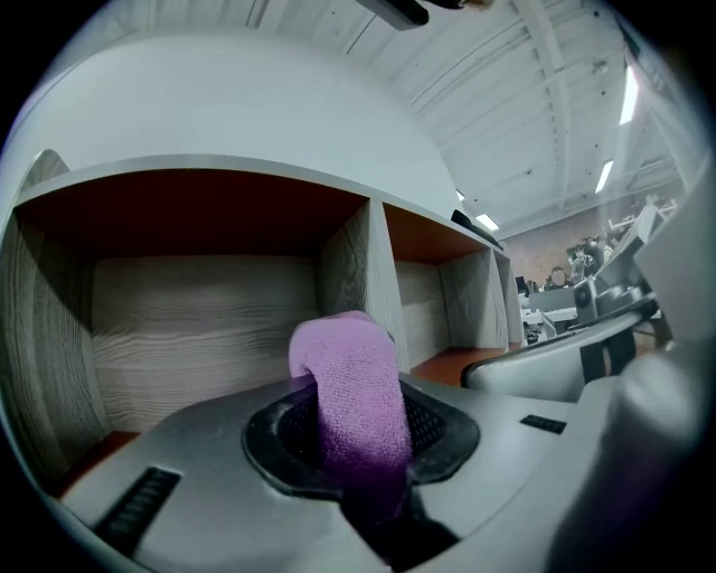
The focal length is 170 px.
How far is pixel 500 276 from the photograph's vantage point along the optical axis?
46.3cm

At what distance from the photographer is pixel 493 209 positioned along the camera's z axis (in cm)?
279.7

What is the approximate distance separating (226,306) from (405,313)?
0.914 ft

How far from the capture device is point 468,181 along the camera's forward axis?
2.032m

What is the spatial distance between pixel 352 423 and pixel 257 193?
0.482 ft

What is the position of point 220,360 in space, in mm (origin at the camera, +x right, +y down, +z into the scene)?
(-149, 81, 145)

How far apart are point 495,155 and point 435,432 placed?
2776 mm

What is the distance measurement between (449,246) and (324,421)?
29.1 cm

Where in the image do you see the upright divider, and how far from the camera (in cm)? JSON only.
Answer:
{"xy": [369, 263], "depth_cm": 12.3}

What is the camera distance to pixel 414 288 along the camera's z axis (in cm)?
33.5

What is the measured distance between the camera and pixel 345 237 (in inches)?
5.98

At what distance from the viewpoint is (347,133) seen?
326 millimetres

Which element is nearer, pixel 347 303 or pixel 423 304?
pixel 347 303

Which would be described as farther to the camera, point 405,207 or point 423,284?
point 423,284

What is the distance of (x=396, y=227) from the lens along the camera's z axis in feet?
0.567

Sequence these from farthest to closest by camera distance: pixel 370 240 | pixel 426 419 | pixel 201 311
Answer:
pixel 201 311
pixel 370 240
pixel 426 419

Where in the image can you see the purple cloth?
(356, 386)

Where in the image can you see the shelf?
(200, 336)

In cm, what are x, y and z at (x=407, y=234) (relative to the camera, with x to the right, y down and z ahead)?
(6.0, -6.3, 19.5)

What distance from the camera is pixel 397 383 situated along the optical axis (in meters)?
0.092
